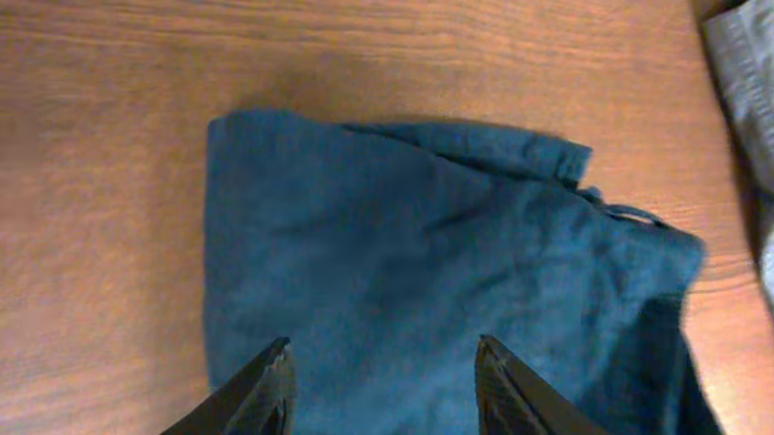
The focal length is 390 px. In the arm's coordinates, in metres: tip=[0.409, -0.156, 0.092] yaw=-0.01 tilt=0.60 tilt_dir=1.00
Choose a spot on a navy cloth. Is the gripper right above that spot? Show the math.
Navy cloth: at (415, 192)
Spot straight below the gripper: (312, 294)
Error right in the image ~ 0.047 m
Error up in the image ~ 0.051 m
Image right, in the arm's axes = (cos(yaw), sin(yaw)) = (cos(-0.01), sin(-0.01)) = (1.000, -0.010)
Image up, in the arm's axes = (-sin(yaw), cos(yaw)) = (0.010, 1.000)
Move = error right * image right + error up * image up = 0.047 * (1.000, -0.010) + 0.051 * (0.010, 1.000) = (0.048, 0.051) m
Target = tip + move = (0.409, -0.156) + (0.048, 0.051) = (0.457, -0.105) m
Length of the move = sqrt(0.048**2 + 0.051**2) = 0.070 m
Lined up (within 0.02 m)? 0.070 >= 0.02, so no
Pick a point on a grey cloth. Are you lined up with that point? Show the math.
Grey cloth: at (740, 30)
Spot straight below the gripper: (312, 294)
Error right in the image ~ 0.307 m
Error up in the image ~ 0.185 m
Image right, in the arm's axes = (cos(yaw), sin(yaw)) = (cos(-0.01), sin(-0.01)) = (1.000, -0.010)
Image up, in the arm's axes = (-sin(yaw), cos(yaw)) = (0.010, 1.000)
Move = error right * image right + error up * image up = 0.307 * (1.000, -0.010) + 0.185 * (0.010, 1.000) = (0.309, 0.182) m
Target = tip + move = (0.409, -0.156) + (0.309, 0.182) = (0.718, 0.026) m
Length of the move = sqrt(0.309**2 + 0.182**2) = 0.359 m
Lined up (within 0.02 m)? 0.359 >= 0.02, so no
